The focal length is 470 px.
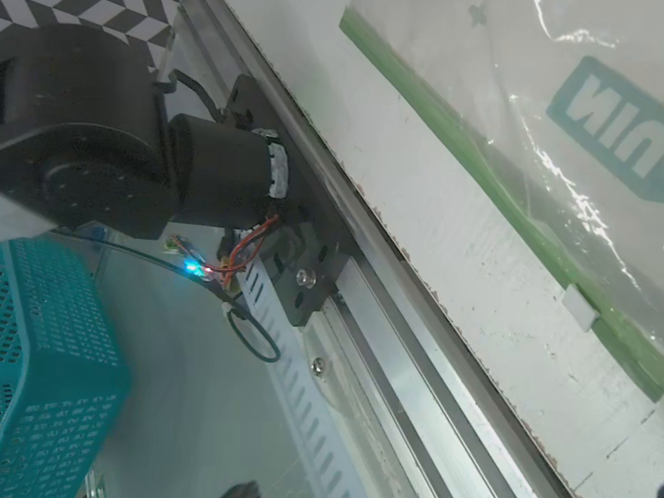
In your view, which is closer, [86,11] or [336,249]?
[336,249]

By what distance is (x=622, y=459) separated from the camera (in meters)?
0.14

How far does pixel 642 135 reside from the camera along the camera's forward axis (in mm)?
140

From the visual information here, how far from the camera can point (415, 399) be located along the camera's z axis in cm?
22.4

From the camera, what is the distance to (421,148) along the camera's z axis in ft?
0.73

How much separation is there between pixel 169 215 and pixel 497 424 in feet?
0.60

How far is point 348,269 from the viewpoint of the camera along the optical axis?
265mm

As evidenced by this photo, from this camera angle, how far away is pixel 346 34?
0.909ft

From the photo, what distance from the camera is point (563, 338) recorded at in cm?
16.3

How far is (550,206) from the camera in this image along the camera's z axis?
0.17 metres

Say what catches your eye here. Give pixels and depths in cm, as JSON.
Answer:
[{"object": "green zip strip", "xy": [487, 178], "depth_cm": 19.2}, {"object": "white slider", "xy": [579, 308], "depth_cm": 15.8}, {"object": "teal tag", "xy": [639, 135], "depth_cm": 14.1}]

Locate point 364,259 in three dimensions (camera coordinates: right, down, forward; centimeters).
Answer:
(2.0, 0.5, 25.7)

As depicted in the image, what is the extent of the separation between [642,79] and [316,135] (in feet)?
0.65

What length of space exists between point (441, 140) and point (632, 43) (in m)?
0.09

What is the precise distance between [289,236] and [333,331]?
0.198ft

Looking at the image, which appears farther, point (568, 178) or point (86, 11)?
point (86, 11)

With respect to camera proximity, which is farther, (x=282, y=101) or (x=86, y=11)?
(x=86, y=11)

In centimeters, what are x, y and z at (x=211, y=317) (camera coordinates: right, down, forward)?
(-8.8, 4.9, 39.4)
